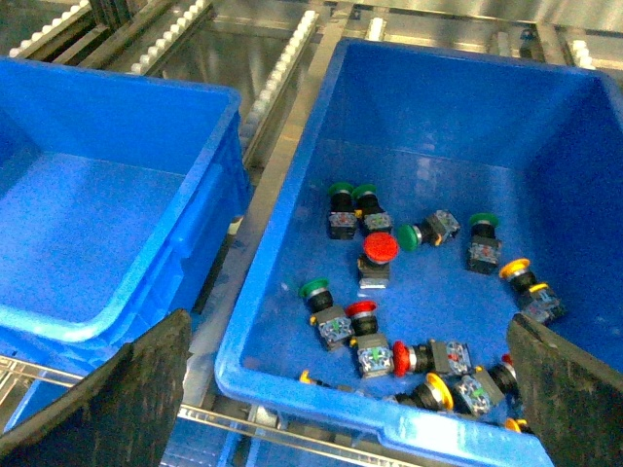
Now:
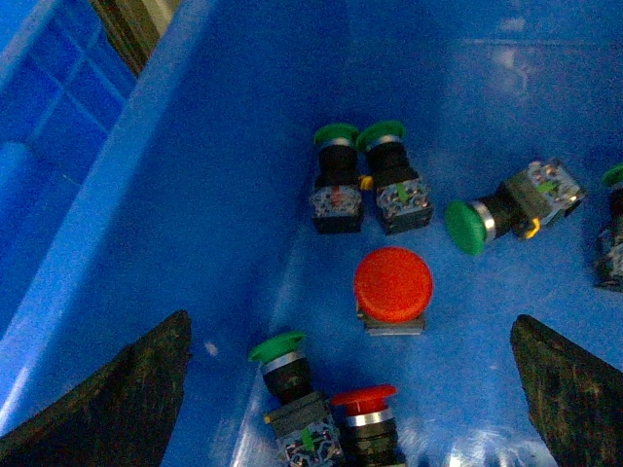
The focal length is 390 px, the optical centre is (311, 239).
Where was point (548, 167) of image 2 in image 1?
[445, 213]
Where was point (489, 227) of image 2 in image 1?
[419, 237]
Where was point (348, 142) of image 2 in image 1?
[348, 192]
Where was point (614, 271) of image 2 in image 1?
[472, 258]
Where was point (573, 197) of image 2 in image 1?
[456, 227]
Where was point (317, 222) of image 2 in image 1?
[332, 230]
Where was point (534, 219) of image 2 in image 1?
[439, 235]
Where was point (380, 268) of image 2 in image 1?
[373, 241]
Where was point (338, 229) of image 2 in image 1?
[341, 236]
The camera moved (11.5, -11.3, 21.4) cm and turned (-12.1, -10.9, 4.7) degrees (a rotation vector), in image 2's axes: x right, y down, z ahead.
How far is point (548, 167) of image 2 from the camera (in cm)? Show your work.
Match in image 1: (445, 213)
Lens distortion: small
With the camera's turn undone = (445, 213) rotated by (12.1, 10.9, -4.7) degrees = (537, 105)
Parallax in y = 105 - 167 = -62 px
Pixels from centre = 105 - 239 = -134 px
Depth = (focal length * move down - pixels from centre * move ahead) / parallax = (390 * (-11.3) - (-134) * 21.4) / (-62) = (-4407 - (-2867.6)) / (-62) = -1539.4 / (-62) = 24.8 cm
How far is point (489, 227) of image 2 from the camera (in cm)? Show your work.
Match in image 1: (419, 237)
Lens distortion: small
With the camera's turn undone = (419, 237) rotated by (12.1, 10.9, -4.7) degrees = (505, 137)
Parallax in y = 137 - 227 = -90 px
Pixels from centre = 137 - 239 = -102 px
Depth = (focal length * move down - pixels from centre * move ahead) / parallax = (390 * (-11.3) - (-102) * 21.4) / (-90) = (-4407 - (-2182.8)) / (-90) = -2224.2 / (-90) = 24.7 cm
